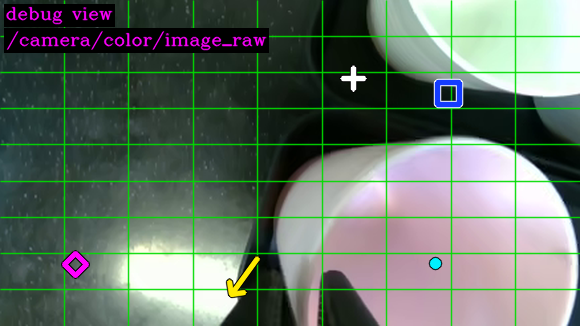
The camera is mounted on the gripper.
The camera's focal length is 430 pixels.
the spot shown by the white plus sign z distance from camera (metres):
0.186
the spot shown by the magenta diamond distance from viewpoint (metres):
0.187
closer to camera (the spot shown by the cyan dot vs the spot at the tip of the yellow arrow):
spot shown by the cyan dot
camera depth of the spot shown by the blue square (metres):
0.187
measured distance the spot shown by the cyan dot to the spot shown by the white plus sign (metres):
0.083
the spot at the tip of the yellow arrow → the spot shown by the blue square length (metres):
0.130
